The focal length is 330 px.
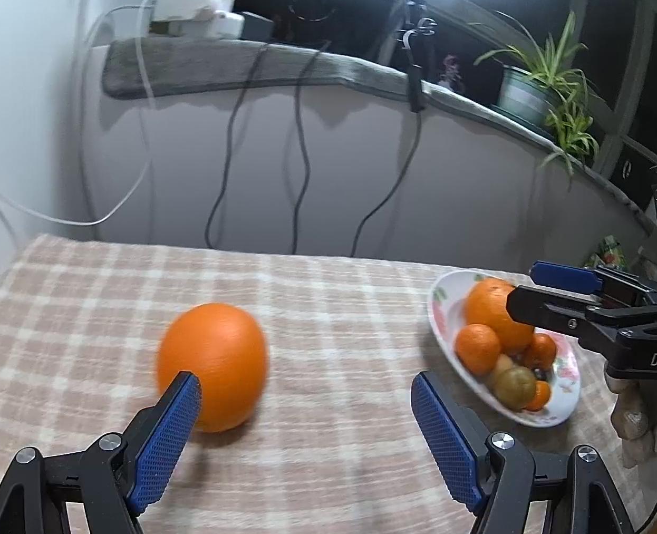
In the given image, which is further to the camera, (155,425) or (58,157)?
(58,157)

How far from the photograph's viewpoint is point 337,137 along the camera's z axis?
437 millimetres

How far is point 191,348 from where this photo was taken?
14.8 cm

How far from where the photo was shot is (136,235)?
45.7 cm

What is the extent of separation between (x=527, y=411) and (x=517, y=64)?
26.25 inches

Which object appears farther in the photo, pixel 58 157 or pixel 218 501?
pixel 58 157

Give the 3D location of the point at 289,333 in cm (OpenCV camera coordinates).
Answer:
(-2.9, 5.1, 24.3)

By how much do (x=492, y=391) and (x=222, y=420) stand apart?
0.205 metres

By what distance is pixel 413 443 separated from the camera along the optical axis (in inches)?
7.56

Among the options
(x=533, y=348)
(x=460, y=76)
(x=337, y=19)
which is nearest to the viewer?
(x=533, y=348)

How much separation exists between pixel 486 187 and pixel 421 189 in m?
0.139

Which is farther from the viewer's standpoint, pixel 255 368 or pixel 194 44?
pixel 194 44

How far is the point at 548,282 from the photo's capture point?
0.210 metres

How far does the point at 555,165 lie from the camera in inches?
20.64

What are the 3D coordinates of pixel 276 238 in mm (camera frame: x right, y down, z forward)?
(-84, -48, 524)

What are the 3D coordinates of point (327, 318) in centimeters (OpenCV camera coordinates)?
(-0.1, 4.2, 26.6)

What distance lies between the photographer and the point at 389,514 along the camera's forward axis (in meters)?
0.148

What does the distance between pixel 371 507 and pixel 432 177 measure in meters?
0.482

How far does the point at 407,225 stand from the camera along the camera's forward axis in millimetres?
561

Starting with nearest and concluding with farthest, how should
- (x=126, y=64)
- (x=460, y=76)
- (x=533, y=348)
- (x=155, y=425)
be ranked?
(x=155, y=425) → (x=533, y=348) → (x=126, y=64) → (x=460, y=76)

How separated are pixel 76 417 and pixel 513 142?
0.673 m

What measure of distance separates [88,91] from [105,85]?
3.8cm

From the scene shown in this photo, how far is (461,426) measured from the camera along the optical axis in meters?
0.077
